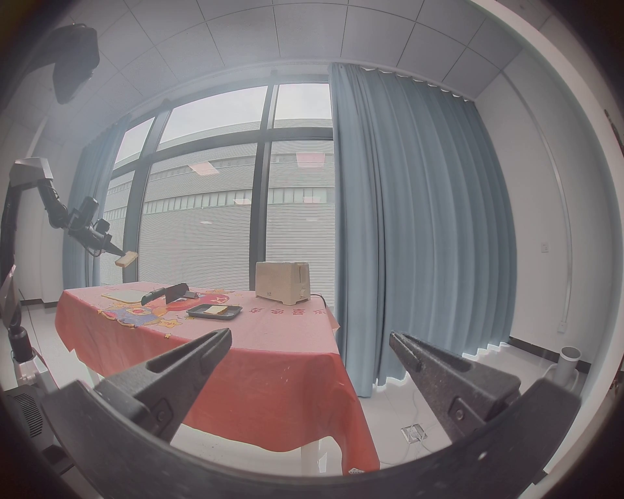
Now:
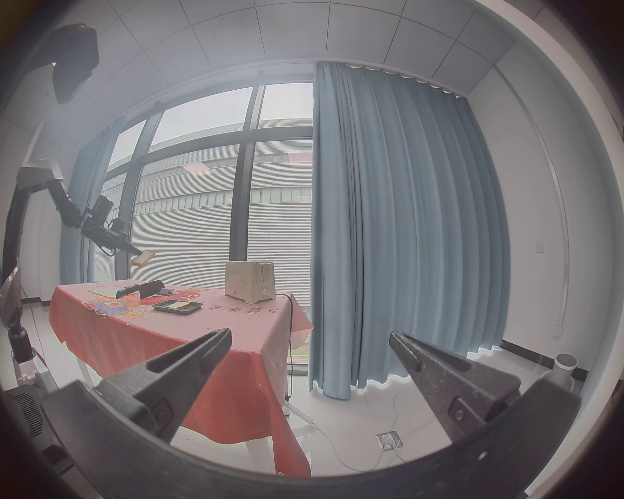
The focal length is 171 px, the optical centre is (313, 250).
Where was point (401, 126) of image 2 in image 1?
[416, 129]
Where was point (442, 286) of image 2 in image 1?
[456, 283]
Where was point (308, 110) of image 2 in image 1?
[324, 110]
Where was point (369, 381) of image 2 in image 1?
[388, 379]
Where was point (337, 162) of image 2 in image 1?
[360, 163]
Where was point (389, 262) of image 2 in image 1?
[408, 261]
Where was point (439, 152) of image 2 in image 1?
[451, 155]
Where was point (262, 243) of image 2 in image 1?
[280, 243]
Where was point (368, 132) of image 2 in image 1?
[386, 134]
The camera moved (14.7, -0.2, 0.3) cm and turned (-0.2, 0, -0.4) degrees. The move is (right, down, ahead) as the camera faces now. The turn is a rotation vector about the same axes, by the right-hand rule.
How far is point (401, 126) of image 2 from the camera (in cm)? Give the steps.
Same point in image 1: (416, 129)
Lens distortion: too large to triangulate
Estimated depth ≈ 104.9 cm
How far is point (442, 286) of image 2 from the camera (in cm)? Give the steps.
Same point in image 1: (456, 283)
Lens distortion: too large to triangulate
Estimated depth ≈ 103.9 cm
